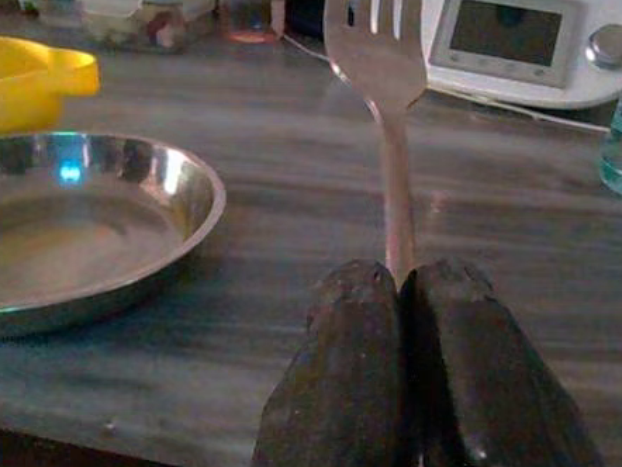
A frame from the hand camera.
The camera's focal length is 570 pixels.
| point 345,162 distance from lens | 0.39m |
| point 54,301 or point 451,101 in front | point 54,301 |
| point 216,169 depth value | 0.36m |
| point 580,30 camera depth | 0.47m |
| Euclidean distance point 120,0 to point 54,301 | 0.42m |
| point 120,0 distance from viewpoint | 0.55m |
